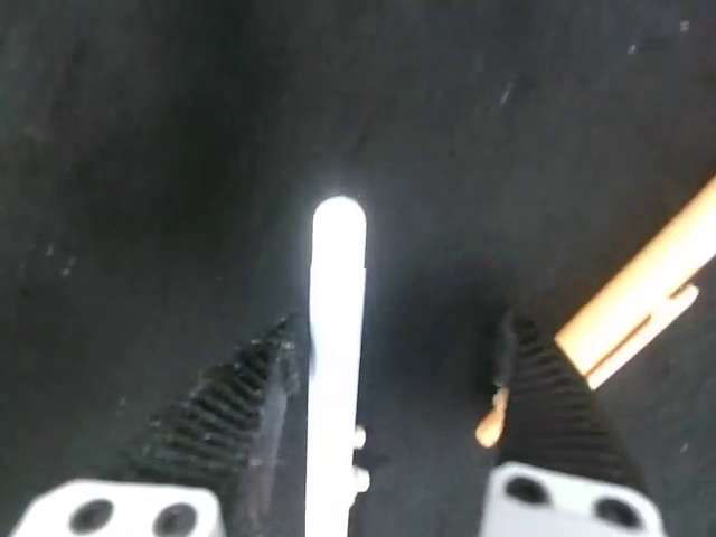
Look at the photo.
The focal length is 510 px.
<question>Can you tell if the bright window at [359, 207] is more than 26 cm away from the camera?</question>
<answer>I can't answer that: there isn't a bright window in the photo.</answer>
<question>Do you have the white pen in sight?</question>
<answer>Yes.</answer>
